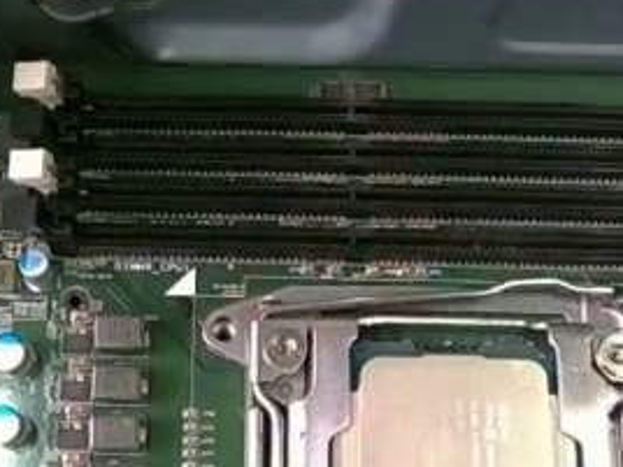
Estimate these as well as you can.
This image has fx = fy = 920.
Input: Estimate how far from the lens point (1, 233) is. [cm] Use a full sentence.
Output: The camera is separated from point (1, 233) by 19.8 centimetres.
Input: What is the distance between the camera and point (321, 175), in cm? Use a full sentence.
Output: Point (321, 175) lies at roughly 20.8 centimetres from the camera.
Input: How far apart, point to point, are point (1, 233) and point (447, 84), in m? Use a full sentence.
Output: Going straight from point (1, 233) to point (447, 84) covers 0.106 metres.
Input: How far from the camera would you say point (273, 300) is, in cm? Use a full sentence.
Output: Point (273, 300) lies at roughly 19.5 centimetres from the camera.
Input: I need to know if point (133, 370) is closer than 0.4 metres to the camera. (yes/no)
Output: Yes.
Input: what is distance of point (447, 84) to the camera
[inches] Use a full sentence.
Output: The camera sees point (447, 84) at a depth of 8.6 inches.
